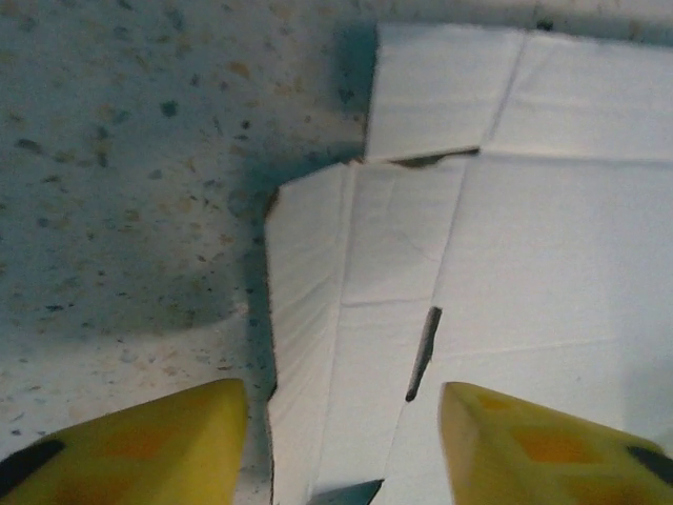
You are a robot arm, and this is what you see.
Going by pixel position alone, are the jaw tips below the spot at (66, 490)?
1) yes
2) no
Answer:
2
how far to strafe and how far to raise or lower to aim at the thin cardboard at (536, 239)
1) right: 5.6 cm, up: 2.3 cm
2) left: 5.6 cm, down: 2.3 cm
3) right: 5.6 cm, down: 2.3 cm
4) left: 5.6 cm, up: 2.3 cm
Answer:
1
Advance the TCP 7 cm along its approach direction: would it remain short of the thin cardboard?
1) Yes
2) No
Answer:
2
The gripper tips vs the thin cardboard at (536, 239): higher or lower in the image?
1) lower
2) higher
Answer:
1
